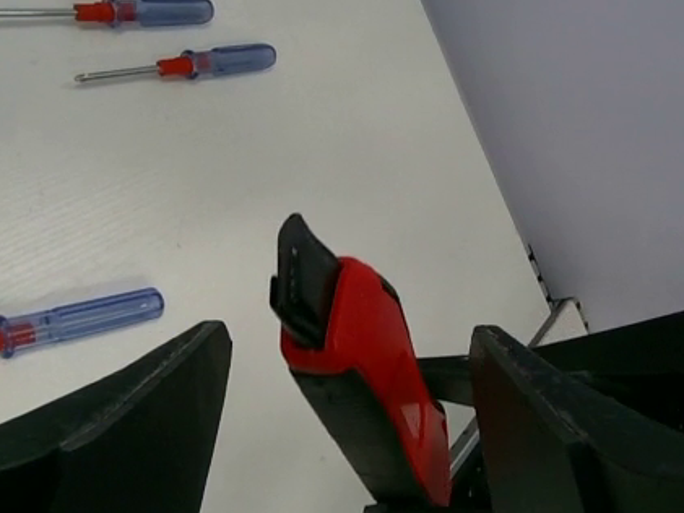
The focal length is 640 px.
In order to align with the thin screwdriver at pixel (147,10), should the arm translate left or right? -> Left.
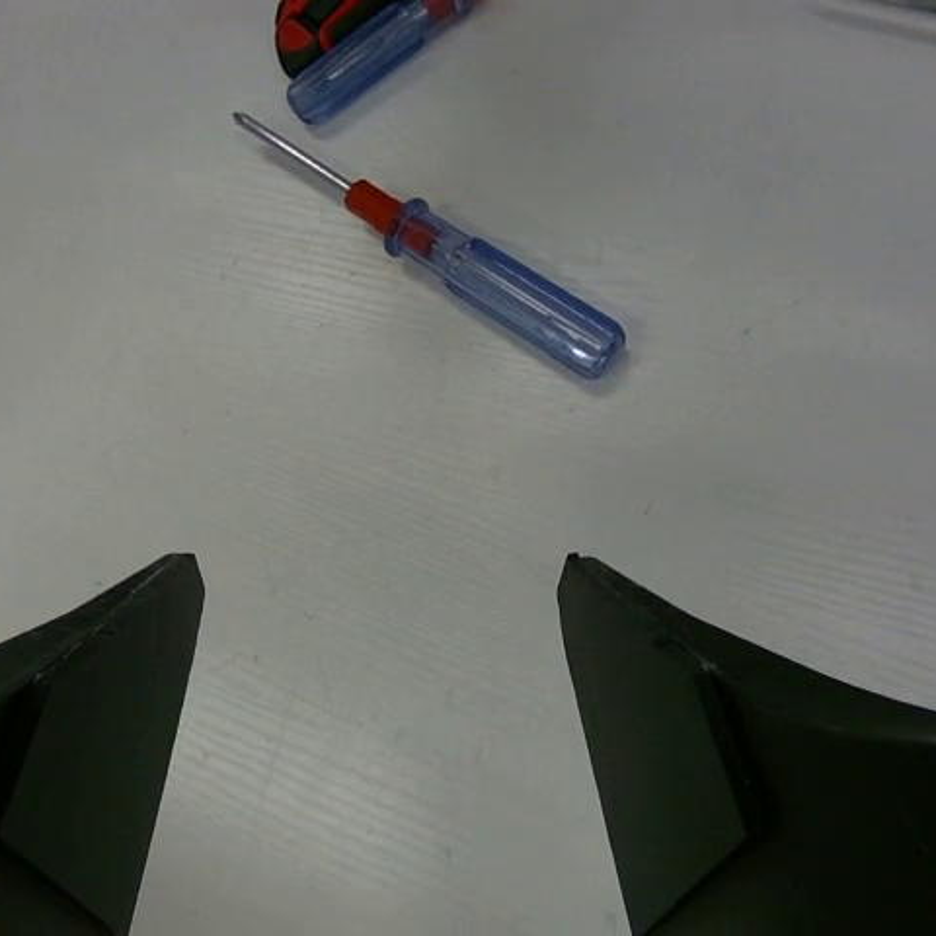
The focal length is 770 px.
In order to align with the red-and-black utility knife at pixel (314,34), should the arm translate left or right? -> Left.
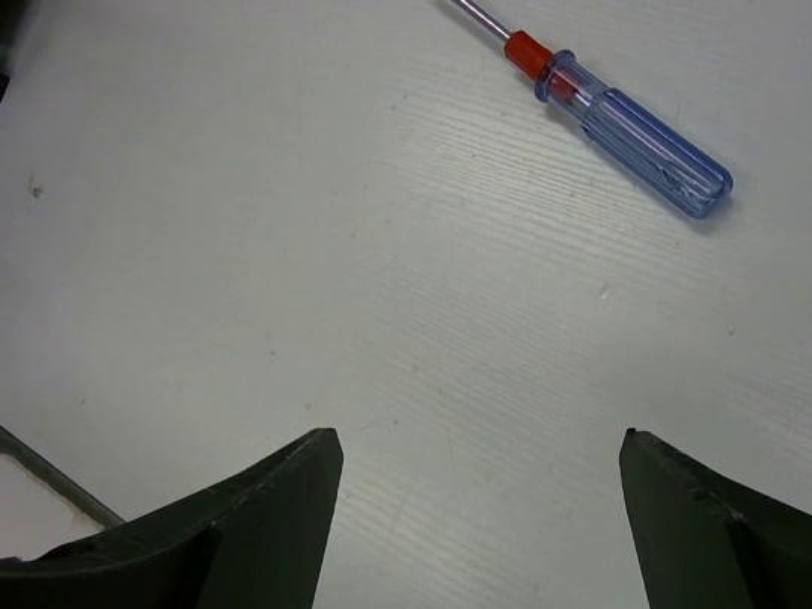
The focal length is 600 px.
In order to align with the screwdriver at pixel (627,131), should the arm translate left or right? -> Right.
